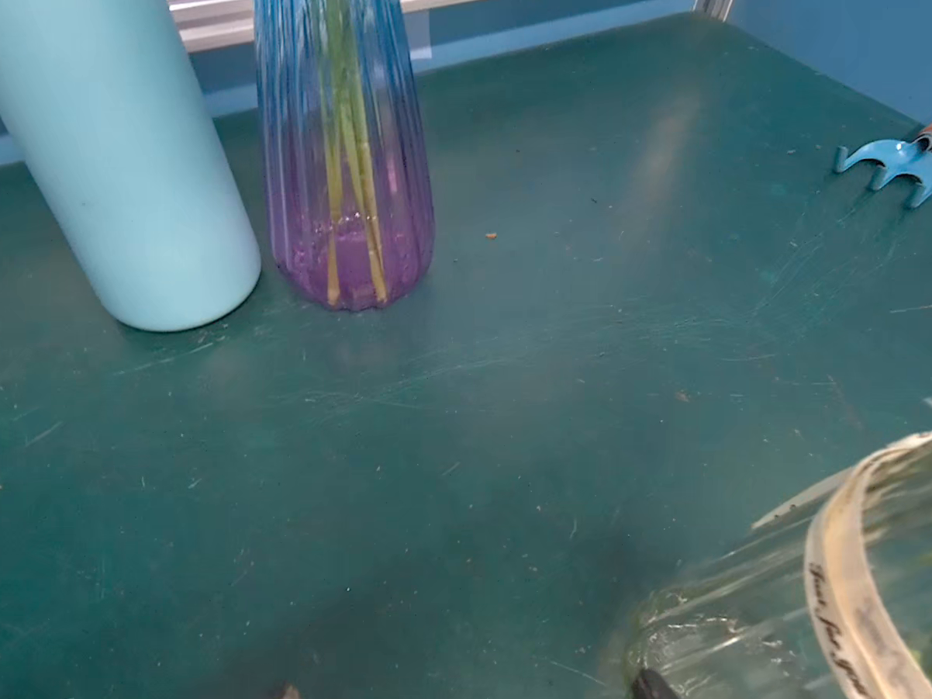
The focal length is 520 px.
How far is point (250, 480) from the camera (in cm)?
25.8
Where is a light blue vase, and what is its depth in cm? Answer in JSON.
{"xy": [90, 125], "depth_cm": 22.2}
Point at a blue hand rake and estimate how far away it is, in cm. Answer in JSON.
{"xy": [896, 158], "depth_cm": 44.9}
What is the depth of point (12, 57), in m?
0.201
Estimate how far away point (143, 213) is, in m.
0.253
